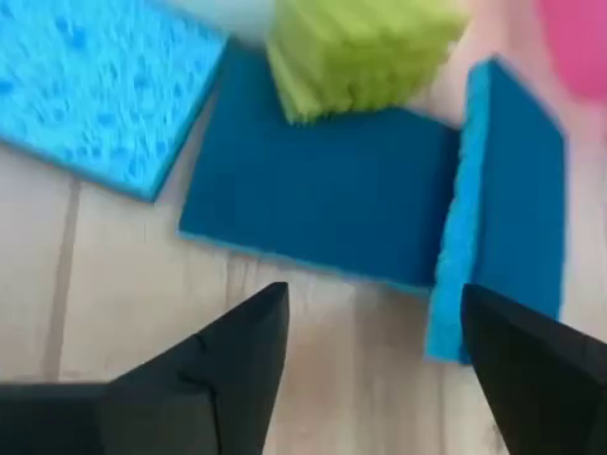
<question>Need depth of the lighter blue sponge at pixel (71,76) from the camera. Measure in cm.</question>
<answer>13cm or so.</answer>
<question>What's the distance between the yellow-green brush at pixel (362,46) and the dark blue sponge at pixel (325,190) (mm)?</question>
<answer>About 48mm.</answer>
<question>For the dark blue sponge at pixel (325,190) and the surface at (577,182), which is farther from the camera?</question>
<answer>That would be the surface at (577,182).</answer>
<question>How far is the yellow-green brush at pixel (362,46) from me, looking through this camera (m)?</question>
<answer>0.13m from the camera.</answer>
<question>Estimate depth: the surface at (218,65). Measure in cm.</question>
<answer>The depth is 14cm.</answer>
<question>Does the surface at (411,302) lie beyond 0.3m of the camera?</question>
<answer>No.</answer>
